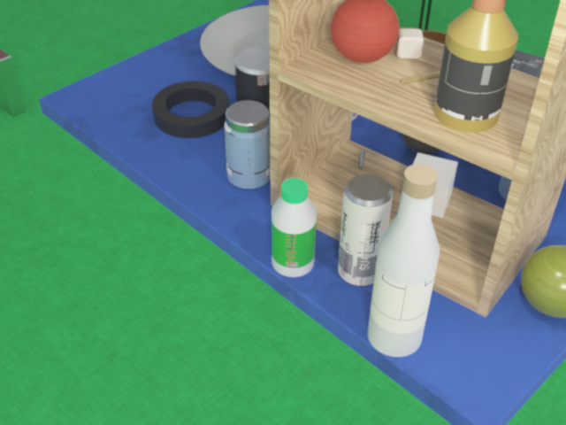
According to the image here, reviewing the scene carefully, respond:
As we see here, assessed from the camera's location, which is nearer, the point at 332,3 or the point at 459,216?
the point at 332,3

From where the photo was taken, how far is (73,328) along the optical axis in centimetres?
202.8

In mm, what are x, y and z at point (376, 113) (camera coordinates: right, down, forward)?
(98, -104, 809)

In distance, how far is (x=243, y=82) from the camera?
106.9cm

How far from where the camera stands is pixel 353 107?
0.825 meters

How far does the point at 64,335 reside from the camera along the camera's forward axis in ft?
6.596

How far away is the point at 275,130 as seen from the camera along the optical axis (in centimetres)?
92.4

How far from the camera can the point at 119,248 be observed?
7.374 feet

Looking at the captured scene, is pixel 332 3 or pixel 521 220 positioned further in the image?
pixel 332 3

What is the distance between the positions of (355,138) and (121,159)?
33.6 centimetres

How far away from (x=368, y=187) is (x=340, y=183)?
19.4 centimetres

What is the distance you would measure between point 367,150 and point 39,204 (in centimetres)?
157.6

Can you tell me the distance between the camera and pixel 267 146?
998 mm

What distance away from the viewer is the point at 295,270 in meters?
0.910

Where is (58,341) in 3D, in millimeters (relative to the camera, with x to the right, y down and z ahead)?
(-582, 334, 1995)

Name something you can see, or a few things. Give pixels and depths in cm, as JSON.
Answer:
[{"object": "charger", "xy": [409, 43], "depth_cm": 87.2}, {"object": "jar", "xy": [248, 144], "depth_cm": 97.8}]

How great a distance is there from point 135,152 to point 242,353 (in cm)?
99.0

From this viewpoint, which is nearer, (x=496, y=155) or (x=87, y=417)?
(x=496, y=155)
